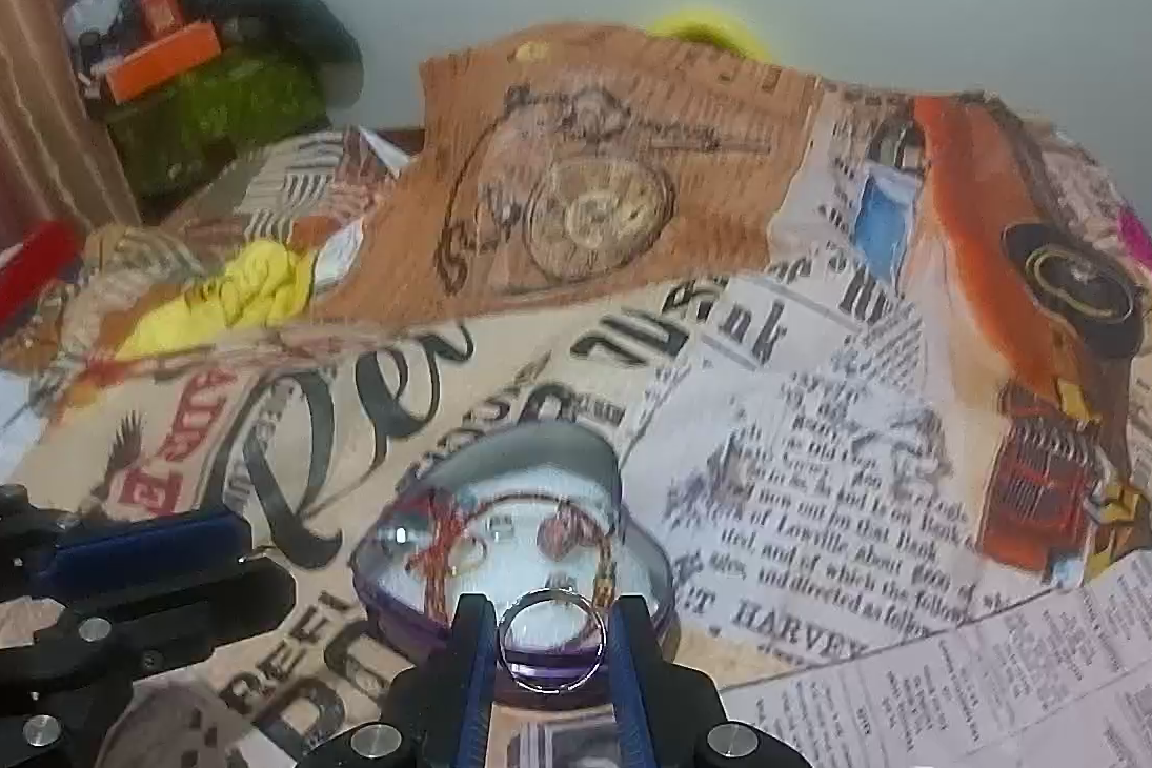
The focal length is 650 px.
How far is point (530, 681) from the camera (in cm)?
18.6
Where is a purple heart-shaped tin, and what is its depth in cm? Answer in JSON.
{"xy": [647, 552], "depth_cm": 20.0}
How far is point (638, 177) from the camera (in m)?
0.514
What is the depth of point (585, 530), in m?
0.218
